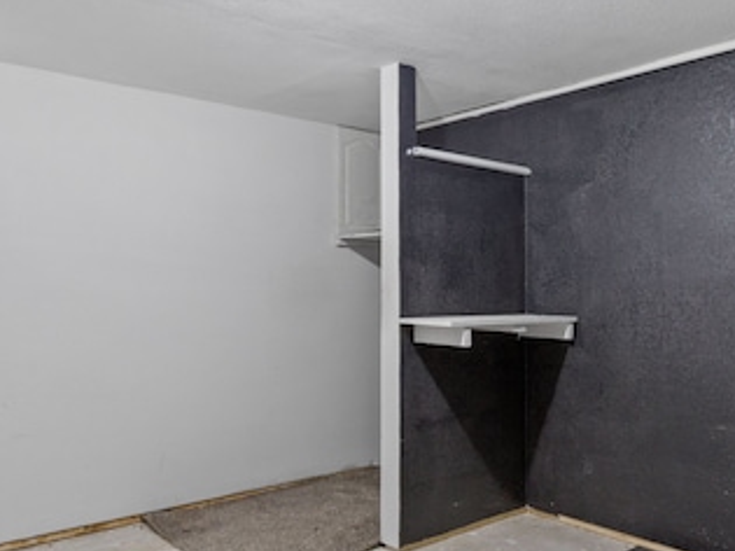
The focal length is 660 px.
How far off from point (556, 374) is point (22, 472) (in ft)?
9.54

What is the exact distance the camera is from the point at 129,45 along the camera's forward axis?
124 inches

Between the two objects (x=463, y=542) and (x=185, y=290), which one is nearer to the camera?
(x=463, y=542)

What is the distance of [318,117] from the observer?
454 centimetres

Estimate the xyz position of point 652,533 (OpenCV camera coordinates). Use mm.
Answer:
(1437, 1306, 3269)

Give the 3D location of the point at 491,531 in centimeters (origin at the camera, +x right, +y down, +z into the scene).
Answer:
(67, 140, 354)

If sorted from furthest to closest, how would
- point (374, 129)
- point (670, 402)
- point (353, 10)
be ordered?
point (374, 129)
point (670, 402)
point (353, 10)

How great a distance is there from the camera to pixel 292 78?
11.9 feet

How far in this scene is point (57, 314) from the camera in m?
3.54

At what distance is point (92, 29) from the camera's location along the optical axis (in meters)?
2.94

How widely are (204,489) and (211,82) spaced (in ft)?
7.88

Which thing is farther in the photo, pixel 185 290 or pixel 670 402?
pixel 185 290

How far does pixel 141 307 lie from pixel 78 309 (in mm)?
345

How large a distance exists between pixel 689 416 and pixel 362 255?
2494 mm

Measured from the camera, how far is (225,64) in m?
3.40

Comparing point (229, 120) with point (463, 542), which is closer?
point (463, 542)

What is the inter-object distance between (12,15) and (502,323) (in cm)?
252

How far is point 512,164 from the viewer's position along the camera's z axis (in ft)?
12.9

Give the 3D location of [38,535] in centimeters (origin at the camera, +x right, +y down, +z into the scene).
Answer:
(-172, 136, 341)

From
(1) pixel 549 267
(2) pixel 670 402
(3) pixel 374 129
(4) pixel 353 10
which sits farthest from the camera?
(3) pixel 374 129

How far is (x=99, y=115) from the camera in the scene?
3.70 meters

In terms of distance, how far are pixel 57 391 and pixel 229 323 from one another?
107 centimetres

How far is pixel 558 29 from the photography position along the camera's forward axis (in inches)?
114
